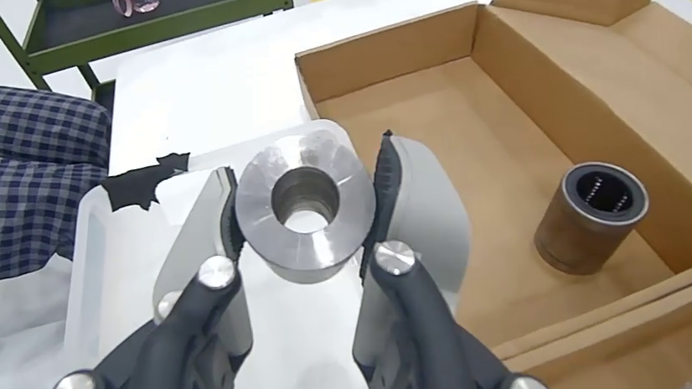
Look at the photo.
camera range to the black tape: 0.29 m
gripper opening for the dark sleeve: 0.05 m
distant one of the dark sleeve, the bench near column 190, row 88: the bench
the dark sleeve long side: 0.09 m
